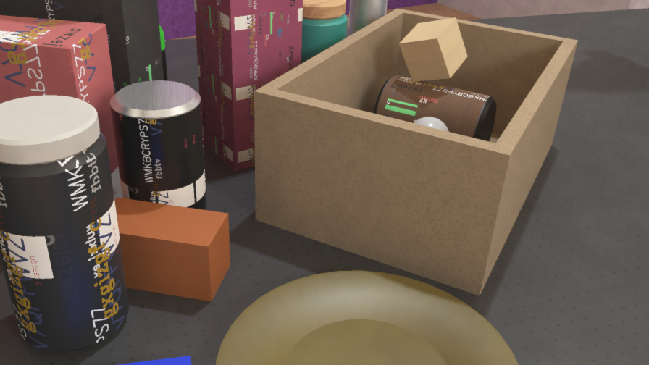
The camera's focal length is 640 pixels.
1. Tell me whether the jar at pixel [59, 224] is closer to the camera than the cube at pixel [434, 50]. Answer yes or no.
Yes.
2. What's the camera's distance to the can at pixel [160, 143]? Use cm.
46.3 cm.
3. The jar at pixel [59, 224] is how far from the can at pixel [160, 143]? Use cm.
11.7 cm.
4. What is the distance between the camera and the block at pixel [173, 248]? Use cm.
44.6 cm.
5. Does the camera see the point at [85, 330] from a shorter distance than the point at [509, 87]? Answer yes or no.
Yes.
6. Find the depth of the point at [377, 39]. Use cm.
66.9 cm.
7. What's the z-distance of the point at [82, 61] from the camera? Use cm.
46.2 cm.
